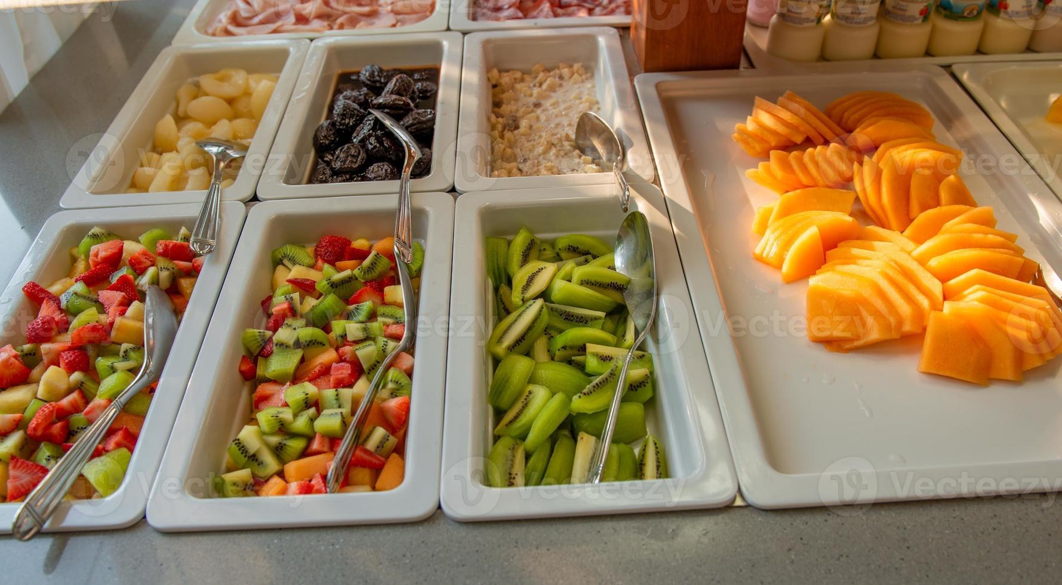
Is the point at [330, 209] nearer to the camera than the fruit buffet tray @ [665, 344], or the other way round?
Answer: fruit buffet tray @ [665, 344]
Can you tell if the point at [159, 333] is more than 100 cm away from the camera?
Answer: no
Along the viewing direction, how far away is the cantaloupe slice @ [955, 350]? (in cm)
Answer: 61.4
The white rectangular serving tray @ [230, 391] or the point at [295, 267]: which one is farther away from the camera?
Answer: point at [295, 267]
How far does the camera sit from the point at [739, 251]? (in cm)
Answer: 73.1
